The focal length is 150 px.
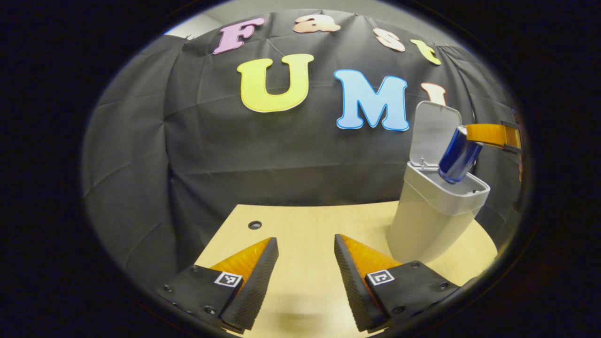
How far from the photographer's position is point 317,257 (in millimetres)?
372

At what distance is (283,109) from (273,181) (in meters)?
0.36

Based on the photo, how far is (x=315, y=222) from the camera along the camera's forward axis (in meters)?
0.54

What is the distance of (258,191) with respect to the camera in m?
0.70

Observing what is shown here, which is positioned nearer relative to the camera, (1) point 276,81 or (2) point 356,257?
(2) point 356,257

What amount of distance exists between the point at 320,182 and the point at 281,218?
9.79 inches

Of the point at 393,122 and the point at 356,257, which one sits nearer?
the point at 356,257

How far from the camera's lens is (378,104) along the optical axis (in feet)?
1.67

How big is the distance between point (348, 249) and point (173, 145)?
94.3 cm

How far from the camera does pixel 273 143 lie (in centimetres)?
61.3

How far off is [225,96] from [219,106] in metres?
0.06

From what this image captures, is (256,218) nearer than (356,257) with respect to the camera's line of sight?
No

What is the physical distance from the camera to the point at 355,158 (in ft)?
2.02

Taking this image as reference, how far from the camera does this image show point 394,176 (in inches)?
24.48

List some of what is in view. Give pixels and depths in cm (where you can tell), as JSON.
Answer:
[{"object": "wooden table", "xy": [305, 220], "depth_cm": 55.4}, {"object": "pop can", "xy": [459, 157]}, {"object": "garbage bin", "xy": [429, 220]}]

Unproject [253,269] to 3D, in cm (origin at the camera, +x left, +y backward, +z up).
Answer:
(3.2, -8.0, -7.5)

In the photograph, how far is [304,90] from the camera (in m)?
0.52

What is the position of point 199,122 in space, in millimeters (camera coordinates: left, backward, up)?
(492, -569, 282)
